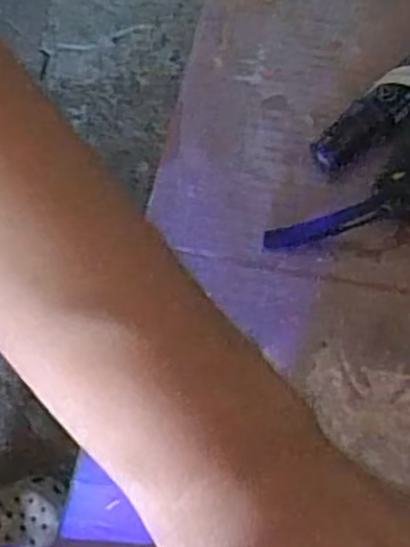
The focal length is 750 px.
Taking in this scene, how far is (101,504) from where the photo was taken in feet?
1.02

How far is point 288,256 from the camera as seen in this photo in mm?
347

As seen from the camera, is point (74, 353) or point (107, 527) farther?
point (107, 527)

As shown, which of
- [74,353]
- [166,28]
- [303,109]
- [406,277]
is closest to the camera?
[74,353]

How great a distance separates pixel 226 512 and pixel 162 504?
1.7 cm

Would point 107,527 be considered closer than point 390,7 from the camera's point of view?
Yes

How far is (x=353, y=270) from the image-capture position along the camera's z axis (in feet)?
1.13

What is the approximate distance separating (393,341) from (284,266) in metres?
0.06

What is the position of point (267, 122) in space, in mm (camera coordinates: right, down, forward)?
(32, -78, 379)

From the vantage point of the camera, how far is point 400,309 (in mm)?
341

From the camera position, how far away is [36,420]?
3.559 ft

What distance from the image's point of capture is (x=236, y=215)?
35.8 centimetres

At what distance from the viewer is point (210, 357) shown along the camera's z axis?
0.20 m

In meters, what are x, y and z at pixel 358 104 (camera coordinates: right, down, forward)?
(0.076, -0.083, 0.361)

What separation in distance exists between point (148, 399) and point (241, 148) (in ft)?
0.69

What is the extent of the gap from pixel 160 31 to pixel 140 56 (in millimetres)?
65

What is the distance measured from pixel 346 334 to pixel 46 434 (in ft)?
2.71

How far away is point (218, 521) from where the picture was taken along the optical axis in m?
0.17

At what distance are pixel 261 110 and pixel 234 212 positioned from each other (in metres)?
0.06

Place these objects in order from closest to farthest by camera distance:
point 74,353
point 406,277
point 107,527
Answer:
point 74,353 → point 107,527 → point 406,277

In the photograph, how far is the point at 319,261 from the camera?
1.136ft

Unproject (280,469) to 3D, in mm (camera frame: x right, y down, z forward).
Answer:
(18, 47, 182)

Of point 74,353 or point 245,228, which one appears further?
point 245,228
